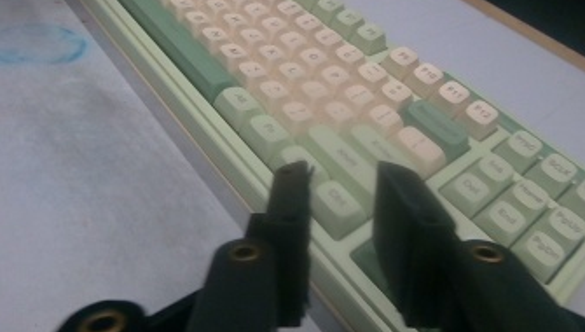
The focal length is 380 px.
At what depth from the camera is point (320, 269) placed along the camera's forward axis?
0.143 meters

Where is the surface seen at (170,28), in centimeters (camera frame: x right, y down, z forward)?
(-6.7, -7.6, 21.4)

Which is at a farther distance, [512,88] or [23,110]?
[512,88]

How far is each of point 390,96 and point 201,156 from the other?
4.03 inches

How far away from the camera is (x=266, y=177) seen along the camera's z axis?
0.163m

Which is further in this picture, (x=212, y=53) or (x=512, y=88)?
(x=512, y=88)

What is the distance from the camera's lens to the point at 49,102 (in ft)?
0.659

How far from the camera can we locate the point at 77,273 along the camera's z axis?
143mm

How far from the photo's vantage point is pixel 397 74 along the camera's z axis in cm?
21.9

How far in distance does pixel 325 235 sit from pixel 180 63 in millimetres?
122

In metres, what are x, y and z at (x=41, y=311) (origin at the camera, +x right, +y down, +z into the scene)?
(-0.088, 0.051, 0.132)

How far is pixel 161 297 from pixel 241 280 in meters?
0.092

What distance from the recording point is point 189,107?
18.8cm

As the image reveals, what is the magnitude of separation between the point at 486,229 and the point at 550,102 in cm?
20.3

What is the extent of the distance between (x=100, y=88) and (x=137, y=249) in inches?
4.21

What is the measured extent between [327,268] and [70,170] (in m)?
0.124

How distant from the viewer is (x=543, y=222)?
0.157 meters

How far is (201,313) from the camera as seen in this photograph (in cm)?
5.6

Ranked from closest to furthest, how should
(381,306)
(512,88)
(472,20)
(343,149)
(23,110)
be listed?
(381,306)
(343,149)
(23,110)
(512,88)
(472,20)

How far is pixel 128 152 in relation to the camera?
18.7cm

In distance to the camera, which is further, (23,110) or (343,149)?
(23,110)

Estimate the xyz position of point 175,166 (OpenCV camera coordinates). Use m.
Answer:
(-0.056, 0.001, 0.185)

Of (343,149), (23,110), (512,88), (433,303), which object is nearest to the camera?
(433,303)
